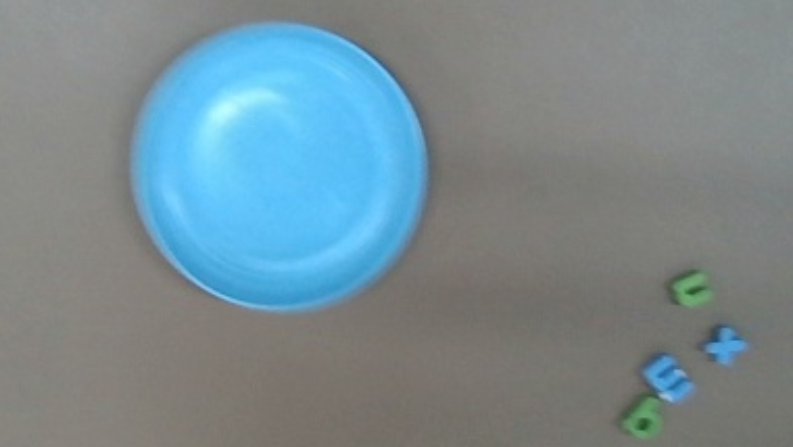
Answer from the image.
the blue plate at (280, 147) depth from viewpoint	58 cm
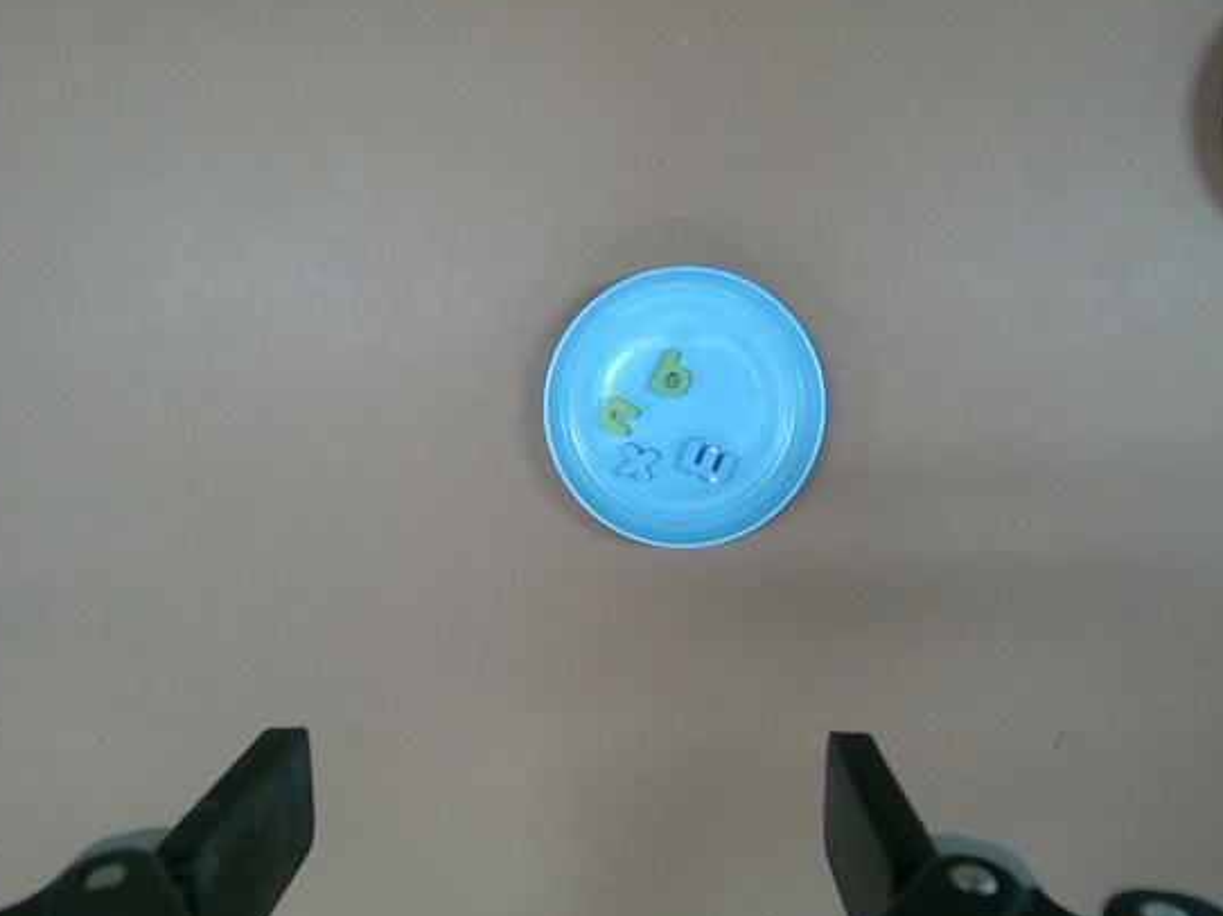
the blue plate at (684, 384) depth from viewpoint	64 cm
